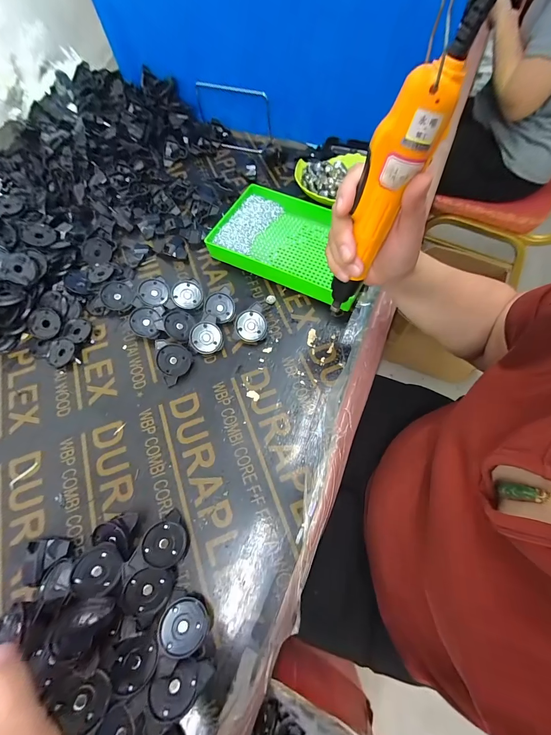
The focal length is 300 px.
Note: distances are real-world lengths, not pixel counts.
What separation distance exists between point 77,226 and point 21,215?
99 mm

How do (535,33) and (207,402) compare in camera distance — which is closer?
(207,402)

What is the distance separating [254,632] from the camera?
29.3 cm

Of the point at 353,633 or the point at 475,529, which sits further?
the point at 353,633

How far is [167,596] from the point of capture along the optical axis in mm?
301

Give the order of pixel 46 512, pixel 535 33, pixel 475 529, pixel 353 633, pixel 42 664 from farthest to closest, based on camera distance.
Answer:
pixel 535 33 → pixel 353 633 → pixel 46 512 → pixel 42 664 → pixel 475 529

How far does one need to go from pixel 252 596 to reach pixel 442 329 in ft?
1.27

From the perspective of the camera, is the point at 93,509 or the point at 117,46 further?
the point at 117,46

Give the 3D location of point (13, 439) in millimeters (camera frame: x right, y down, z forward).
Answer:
(-326, 91, 395)

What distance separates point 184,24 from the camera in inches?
19.06

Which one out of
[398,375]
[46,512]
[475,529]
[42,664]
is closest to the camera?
[475,529]

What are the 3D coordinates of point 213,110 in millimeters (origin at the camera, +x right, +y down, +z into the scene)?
(-127, -541, 644)

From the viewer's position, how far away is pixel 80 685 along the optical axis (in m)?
0.25

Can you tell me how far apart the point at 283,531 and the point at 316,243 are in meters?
0.42

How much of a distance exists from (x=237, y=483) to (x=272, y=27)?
59.6 cm

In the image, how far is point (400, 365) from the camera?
1.13 meters

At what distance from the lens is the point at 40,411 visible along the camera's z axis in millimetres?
411

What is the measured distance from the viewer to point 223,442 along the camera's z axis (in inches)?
14.72

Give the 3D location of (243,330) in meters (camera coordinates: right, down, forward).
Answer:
(-0.042, -0.051, 0.421)

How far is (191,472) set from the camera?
1.184ft

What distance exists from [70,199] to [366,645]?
861mm

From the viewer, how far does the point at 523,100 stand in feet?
2.37

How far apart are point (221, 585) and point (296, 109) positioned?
774mm
